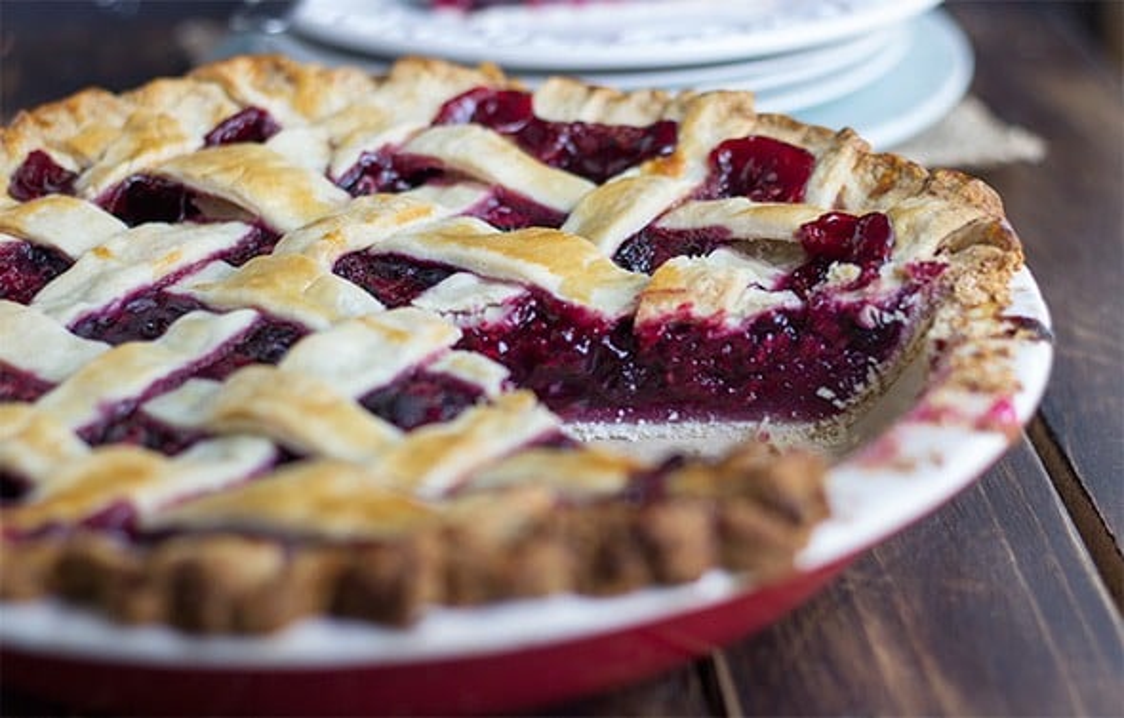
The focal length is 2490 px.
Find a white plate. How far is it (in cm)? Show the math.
Location: (745, 67)
Edges: (521, 79), (898, 40)
Apparent size = sqrt((898 - 521)^2 + (79 - 40)^2) = 379 px
Real size: about 13.0 cm
Distance from the camera = focal length * real size / apparent size = 2490 * 13.0 / 379 = 85.4 cm
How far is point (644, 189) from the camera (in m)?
0.71
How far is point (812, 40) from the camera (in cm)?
83.6
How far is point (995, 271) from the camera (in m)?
0.65
